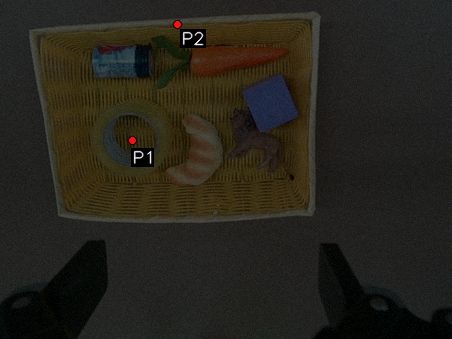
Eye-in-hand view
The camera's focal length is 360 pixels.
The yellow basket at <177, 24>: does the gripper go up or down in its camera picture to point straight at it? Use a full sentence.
Per the wrist feed, pointing the jaws at the yellow basket at <177, 24> needs a move up.
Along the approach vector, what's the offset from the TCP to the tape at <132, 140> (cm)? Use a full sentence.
For the fingertips to be even with the tape at <132, 140>, the arm must advance 41.7 centimeters.
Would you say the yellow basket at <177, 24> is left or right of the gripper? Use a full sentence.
To grasp the yellow basket at <177, 24>, the jaws have to slide left.
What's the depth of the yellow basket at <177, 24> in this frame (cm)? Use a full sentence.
The z-distance from the camera to the yellow basket at <177, 24> is 48.1 centimeters.
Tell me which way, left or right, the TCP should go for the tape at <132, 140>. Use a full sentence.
With the gripper as reference, the tape at <132, 140> sits to the left.
